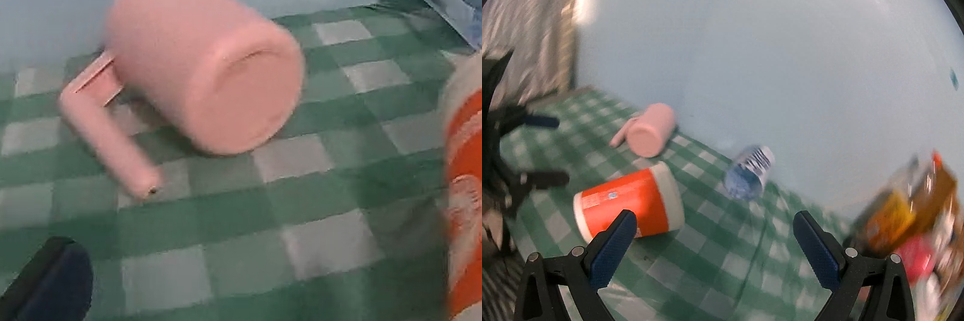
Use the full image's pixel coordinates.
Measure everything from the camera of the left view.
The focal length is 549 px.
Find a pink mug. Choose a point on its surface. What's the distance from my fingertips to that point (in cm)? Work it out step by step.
Where the fingertips would meet: pixel (316, 223), depth ≈ 13.1 cm
Pink mug: pixel (204, 60), depth ≈ 23.8 cm
Forward = object depth − fingertip depth = 23.8 − 13.1 = 10.7 cm
Right of the fingertips ≈ -4.9 cm
Down from the fingertips ≈ -4.4 cm
Straight-line distance = √(forward² + right² + down²) = √(10.7² + (-4.9)² + (-4.4)²) = 12.6 cm
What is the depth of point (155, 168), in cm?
24.7
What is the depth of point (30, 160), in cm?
27.0
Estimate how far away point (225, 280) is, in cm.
21.1
